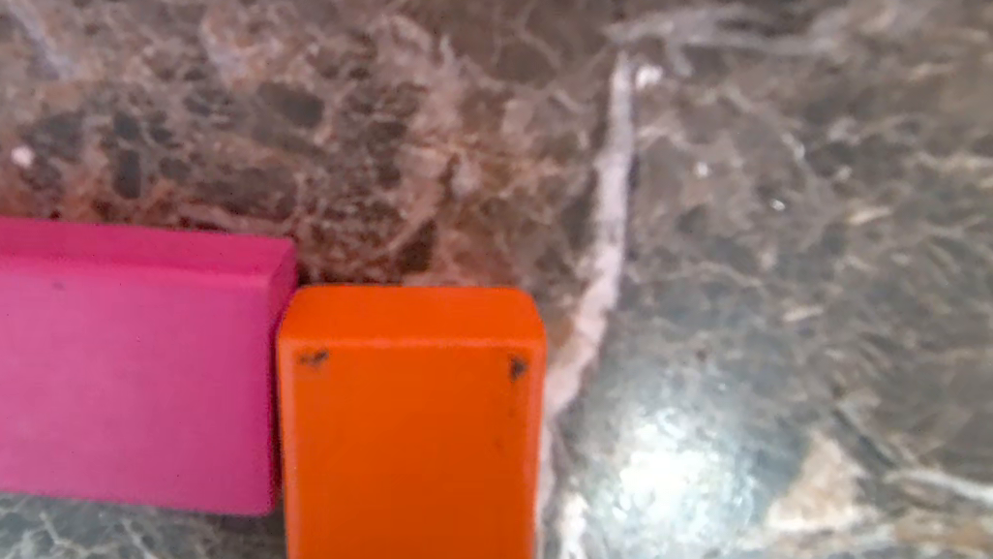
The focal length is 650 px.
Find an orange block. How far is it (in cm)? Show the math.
Pixel: (412, 372)
Edge pixels: (287, 531), (532, 535)
Span in the image = √((532 − 287)² + (535 − 531)²) = 245 px
Real span ≈ 2.8 cm
Depth = focal length × real span ÷ span in the image = 650 × 2.8 ÷ 245 = 7.4 cm
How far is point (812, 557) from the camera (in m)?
0.09
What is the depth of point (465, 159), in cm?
7.9
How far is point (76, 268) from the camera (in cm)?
7.0
